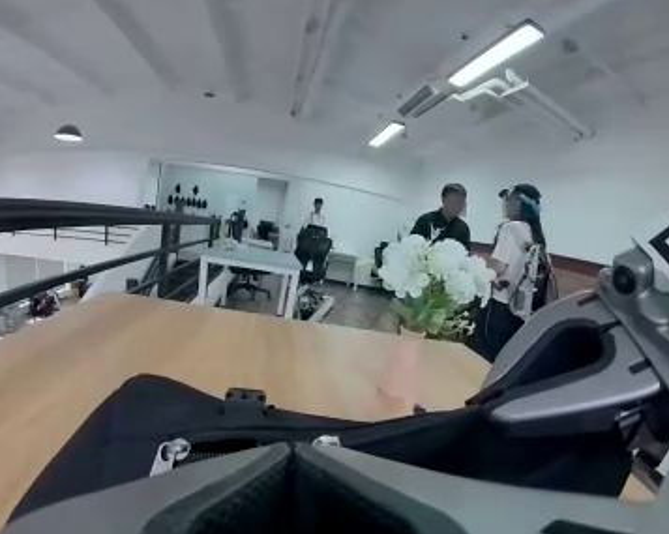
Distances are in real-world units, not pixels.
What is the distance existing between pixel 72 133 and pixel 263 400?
603.9 centimetres

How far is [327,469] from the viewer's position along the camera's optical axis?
79 millimetres

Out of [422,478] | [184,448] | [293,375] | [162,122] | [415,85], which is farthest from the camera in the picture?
[162,122]

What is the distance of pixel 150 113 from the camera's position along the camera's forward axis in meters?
4.36

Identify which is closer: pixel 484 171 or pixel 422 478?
pixel 422 478

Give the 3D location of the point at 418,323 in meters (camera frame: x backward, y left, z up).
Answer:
(-0.448, -0.137, -0.088)

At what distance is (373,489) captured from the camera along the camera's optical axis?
0.06 m

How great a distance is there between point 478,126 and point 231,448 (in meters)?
5.06

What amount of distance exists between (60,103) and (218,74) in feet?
10.45

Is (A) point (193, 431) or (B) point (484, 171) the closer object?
(A) point (193, 431)

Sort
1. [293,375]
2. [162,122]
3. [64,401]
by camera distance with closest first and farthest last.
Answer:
[64,401] → [293,375] → [162,122]

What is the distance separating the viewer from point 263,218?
548.1cm

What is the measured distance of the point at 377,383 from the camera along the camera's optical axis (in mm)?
530

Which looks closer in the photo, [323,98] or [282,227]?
[323,98]

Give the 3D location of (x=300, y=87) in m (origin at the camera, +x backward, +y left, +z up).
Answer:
(-4.199, 0.450, 2.883)

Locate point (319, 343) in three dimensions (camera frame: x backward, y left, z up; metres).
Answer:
(-0.664, 0.034, -0.185)

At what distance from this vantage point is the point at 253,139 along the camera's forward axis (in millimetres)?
5158

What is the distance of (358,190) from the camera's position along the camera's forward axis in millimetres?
5591

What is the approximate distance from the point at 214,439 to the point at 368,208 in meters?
5.71

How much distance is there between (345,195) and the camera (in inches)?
219.11

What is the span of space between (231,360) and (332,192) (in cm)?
530.8

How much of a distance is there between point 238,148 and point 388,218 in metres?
3.20

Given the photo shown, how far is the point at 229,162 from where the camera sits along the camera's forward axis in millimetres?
5112
